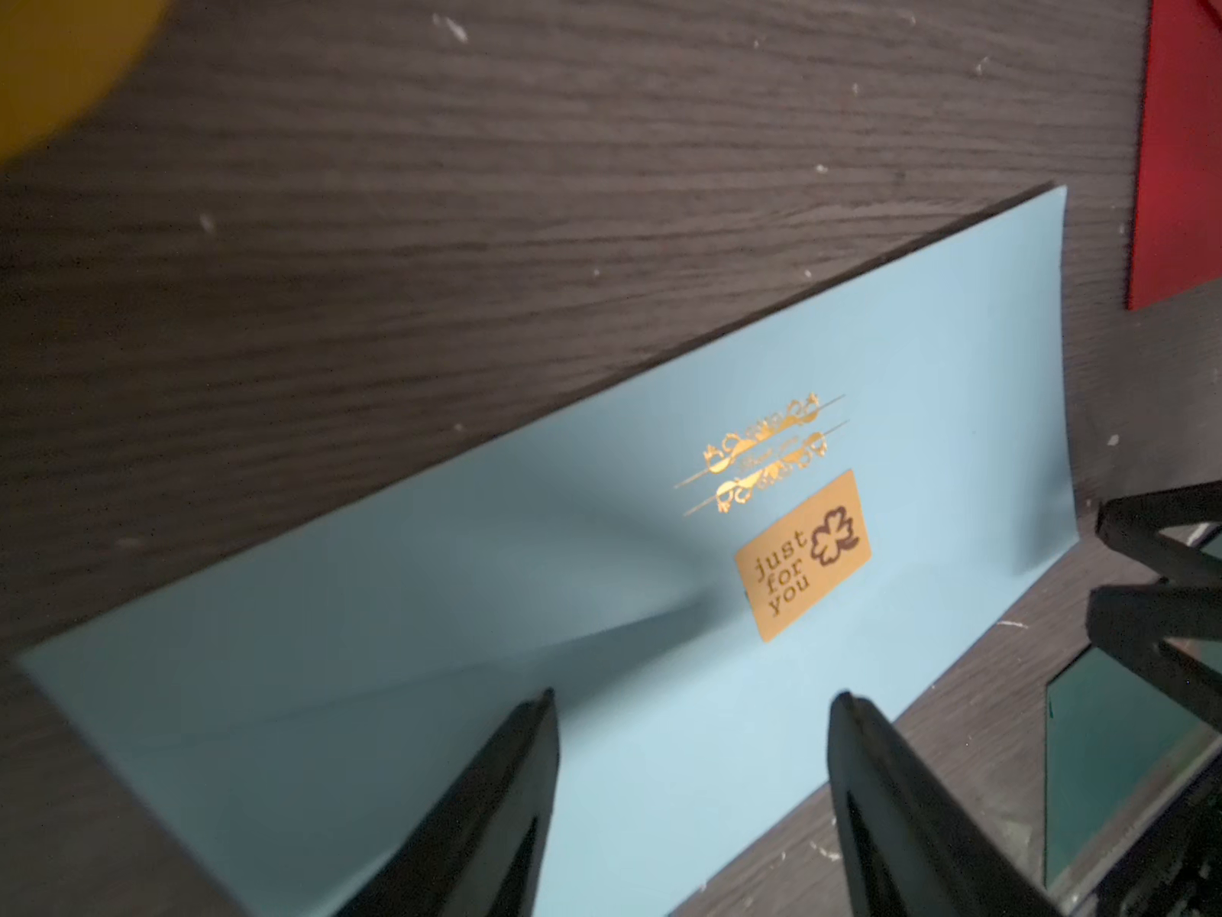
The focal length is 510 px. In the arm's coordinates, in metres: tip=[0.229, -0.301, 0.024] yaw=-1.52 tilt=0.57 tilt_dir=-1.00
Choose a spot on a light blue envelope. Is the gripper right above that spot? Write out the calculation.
Light blue envelope: pixel (285, 695)
Spot straight below the gripper: (652, 695)
Error right in the image ≈ -0.059 m
Error up in the image ≈ 0.020 m
Image right, in the arm's axes = (cos(yaw), sin(yaw)) = (cos(-1.52), sin(-1.52)) = (0.051, -0.999)
Image up, in the arm's axes = (-sin(yaw), cos(yaw)) = (0.999, 0.051)
Move = error right × image right + error up × image up = -0.059 × (0.051, -0.999) + 0.020 × (0.999, 0.051) = (0.017, 0.060) m
New position = tip + move = (0.229, -0.301) + (0.017, 0.060) = (0.246, -0.241) m
Distance to move = √(0.017² + 0.060²) = 0.062 m
Lined up (within 0.02 m)? 0.062 ≥ 0.02, so no
